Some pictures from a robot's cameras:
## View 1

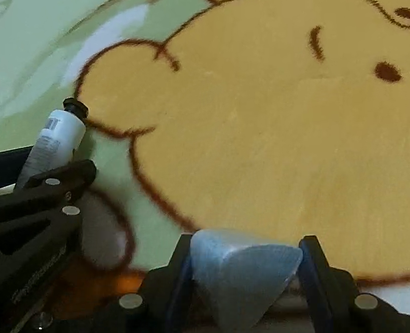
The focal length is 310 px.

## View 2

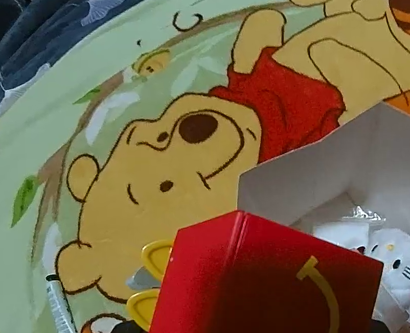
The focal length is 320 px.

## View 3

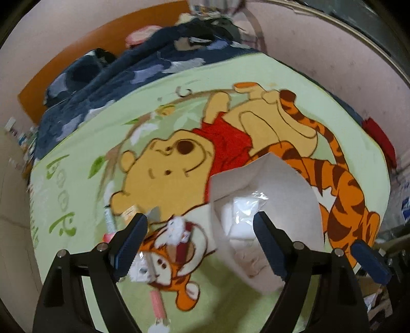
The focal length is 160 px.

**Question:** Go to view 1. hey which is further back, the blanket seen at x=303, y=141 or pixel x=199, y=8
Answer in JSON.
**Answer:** {"value": "pixel x=199, y=8"}

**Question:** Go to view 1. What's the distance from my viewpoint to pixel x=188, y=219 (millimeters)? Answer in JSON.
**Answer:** {"value_mm": 147}

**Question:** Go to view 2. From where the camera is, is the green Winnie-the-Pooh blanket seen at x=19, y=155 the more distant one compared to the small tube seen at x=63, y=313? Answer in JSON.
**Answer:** {"value": true}

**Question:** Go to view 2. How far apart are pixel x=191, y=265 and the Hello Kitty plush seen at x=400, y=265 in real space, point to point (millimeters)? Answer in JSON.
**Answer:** {"value_mm": 215}

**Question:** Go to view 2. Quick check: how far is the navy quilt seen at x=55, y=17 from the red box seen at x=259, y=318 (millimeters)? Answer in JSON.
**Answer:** {"value_mm": 1124}

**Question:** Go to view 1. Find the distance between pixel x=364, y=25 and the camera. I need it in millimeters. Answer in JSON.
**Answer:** {"value_mm": 185}

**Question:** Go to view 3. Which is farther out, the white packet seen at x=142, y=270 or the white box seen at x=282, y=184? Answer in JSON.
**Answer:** {"value": "white packet"}

